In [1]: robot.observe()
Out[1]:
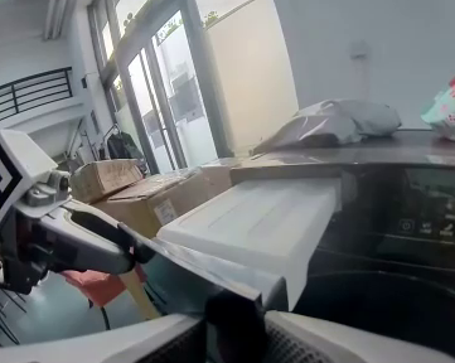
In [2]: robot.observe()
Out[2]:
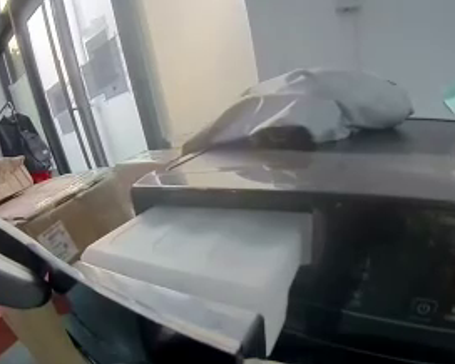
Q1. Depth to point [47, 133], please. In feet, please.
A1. Its depth is about 7.8ft.

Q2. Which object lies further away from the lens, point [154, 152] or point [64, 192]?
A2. The farther one is point [154, 152].

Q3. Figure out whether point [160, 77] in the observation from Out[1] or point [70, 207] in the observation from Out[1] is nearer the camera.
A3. The nearer one is point [70, 207] in the observation from Out[1].

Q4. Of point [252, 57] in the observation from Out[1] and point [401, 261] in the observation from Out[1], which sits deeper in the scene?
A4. I'd go with point [252, 57] in the observation from Out[1].

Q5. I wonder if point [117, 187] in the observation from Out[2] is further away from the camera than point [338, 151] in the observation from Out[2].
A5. Yes

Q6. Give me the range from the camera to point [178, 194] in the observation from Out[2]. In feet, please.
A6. 0.8ft or so.

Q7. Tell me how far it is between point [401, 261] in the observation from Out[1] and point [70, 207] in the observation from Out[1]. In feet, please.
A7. Around 1.4ft, point to point.

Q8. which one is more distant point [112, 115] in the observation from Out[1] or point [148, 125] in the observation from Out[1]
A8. The more distant is point [112, 115] in the observation from Out[1].

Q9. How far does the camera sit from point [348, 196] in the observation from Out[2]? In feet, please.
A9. 0.5ft from the camera.

